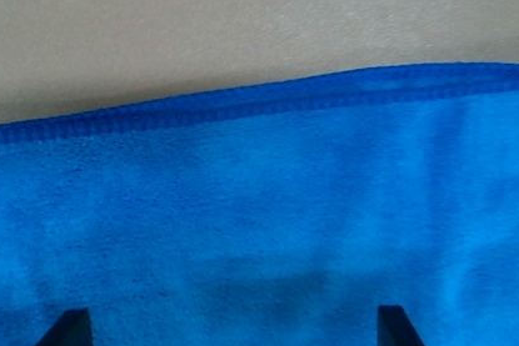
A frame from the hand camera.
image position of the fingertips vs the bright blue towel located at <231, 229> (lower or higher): Lower
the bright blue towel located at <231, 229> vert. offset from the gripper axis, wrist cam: Up: 28 millimeters
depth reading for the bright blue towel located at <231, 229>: 171 millimeters
